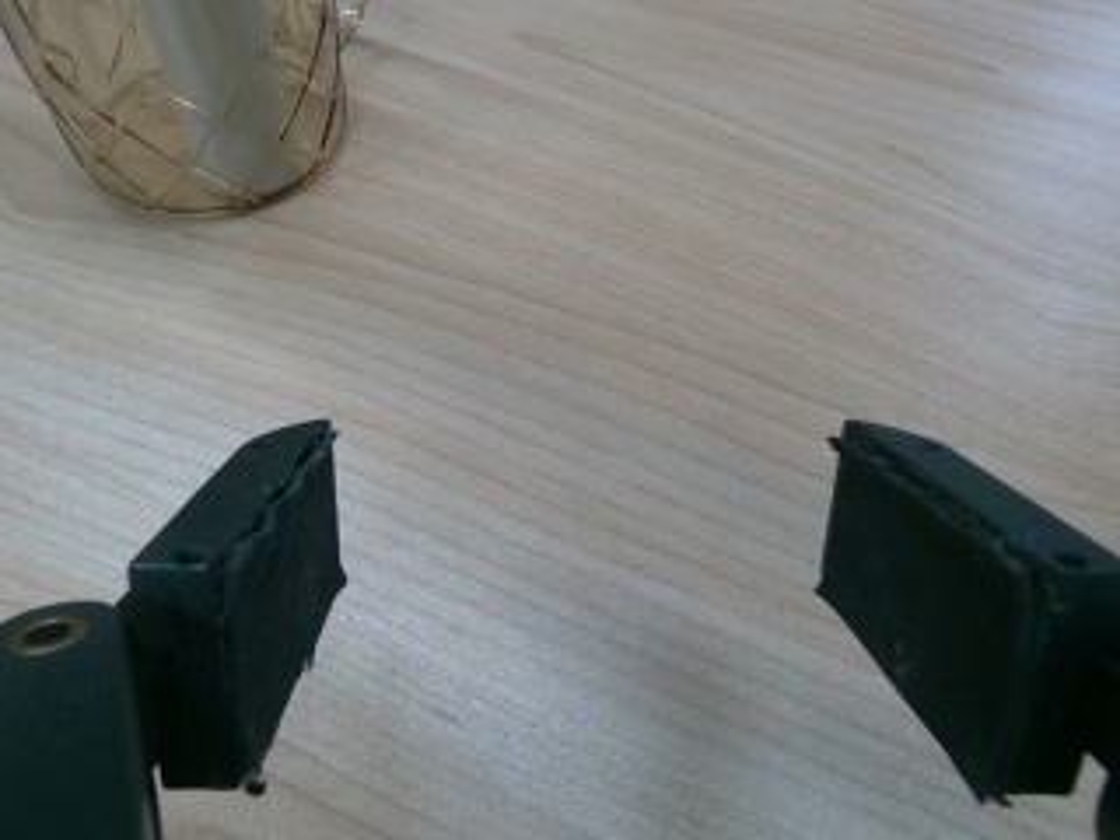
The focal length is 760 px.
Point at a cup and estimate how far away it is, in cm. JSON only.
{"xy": [190, 85], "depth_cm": 16.3}
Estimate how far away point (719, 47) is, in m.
0.24
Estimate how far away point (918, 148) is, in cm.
21.6
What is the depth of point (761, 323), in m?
0.18
